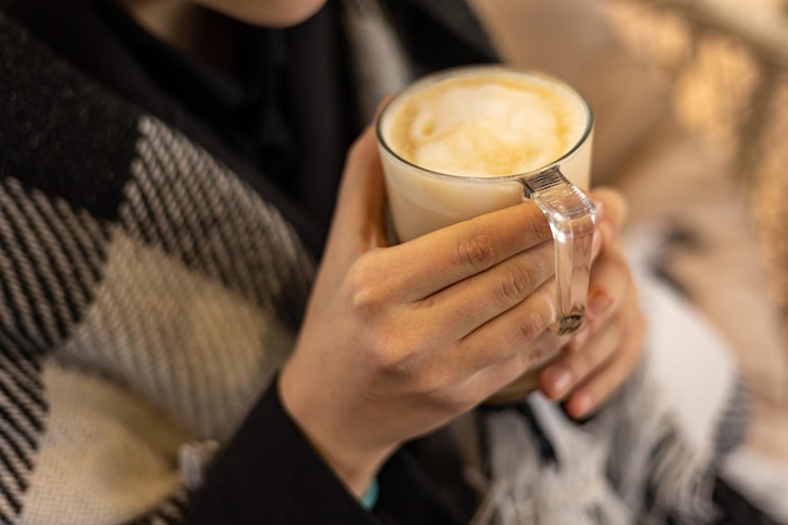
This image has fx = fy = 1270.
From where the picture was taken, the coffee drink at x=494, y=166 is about 50.0 centimeters away.
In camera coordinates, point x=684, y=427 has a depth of 70.7 centimeters.
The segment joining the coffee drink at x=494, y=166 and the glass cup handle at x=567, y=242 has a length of 5.8 centimeters.
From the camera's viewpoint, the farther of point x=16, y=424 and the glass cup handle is point x=16, y=424.
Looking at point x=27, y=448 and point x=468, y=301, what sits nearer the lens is point x=468, y=301.
